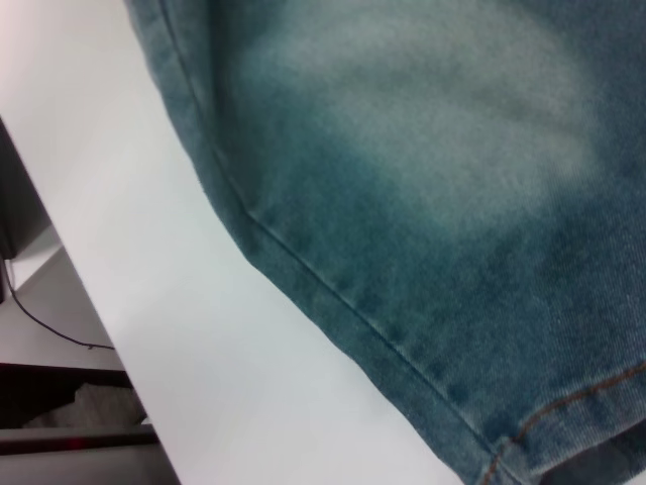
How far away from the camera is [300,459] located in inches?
10.98

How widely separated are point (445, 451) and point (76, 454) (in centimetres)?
45.7

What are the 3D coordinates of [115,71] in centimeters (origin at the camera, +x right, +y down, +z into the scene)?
(-13.3, -10.7, 38.3)

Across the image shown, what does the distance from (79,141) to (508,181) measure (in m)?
0.27

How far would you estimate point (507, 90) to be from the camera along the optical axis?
247 mm

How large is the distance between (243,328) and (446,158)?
13.1 cm

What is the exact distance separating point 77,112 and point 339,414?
0.26 meters

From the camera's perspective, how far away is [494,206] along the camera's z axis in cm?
24.1

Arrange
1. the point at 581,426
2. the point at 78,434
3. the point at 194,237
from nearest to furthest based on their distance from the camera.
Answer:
the point at 581,426, the point at 194,237, the point at 78,434

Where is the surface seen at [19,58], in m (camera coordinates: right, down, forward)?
(-0.218, -0.131, 0.434)

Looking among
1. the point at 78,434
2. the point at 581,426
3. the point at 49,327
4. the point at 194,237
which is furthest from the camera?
the point at 49,327

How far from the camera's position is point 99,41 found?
395mm

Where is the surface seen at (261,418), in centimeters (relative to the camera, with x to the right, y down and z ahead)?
(-3.2, 8.3, 29.2)

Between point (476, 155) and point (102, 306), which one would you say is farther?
point (102, 306)

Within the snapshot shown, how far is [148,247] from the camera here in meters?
0.34

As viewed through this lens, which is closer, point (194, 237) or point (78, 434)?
point (194, 237)

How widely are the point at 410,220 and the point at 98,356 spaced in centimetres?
79.7

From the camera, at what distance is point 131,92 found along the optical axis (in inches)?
14.67

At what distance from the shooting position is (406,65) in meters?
0.27

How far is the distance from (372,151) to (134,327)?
17.0cm

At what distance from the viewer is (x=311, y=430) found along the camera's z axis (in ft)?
0.91

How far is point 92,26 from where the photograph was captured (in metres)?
0.40

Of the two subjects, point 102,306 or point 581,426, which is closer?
point 581,426
